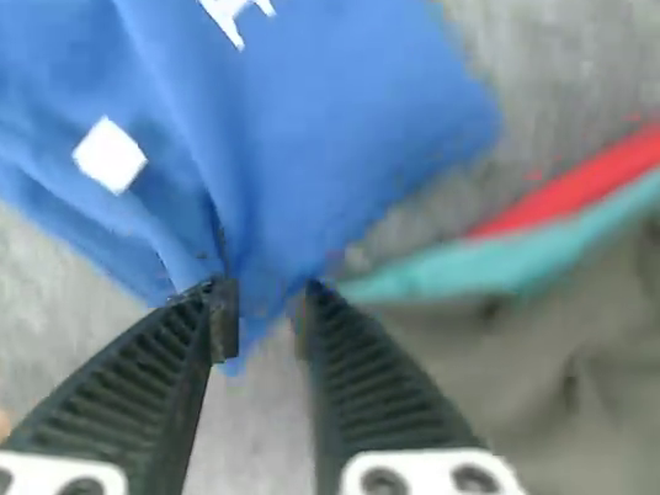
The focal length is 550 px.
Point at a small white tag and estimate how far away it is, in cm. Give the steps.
Position in the image: (108, 155)
Edge pixels: (93, 177), (127, 135)
Span in the image = sqrt((127 - 93)**2 + (177 - 135)**2) = 54 px
Physical span ~ 1.8 cm
Distance from the camera = focal length * physical span / span in the image = 550 * 1.8 / 54 = 18.3 cm
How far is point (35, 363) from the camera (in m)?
0.225
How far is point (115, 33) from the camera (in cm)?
17.4
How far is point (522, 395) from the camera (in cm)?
18.1
